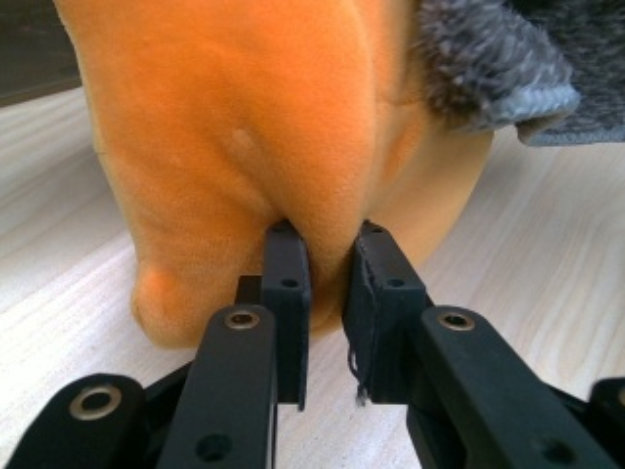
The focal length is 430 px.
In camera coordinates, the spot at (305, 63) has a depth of 8.4 centimeters.
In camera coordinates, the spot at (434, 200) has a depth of 14.3 centimeters.
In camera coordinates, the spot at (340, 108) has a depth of 9.2 centimeters.
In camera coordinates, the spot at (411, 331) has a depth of 7.5 centimeters.
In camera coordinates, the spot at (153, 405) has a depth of 6.1 centimeters.
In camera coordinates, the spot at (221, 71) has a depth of 8.9 centimeters.
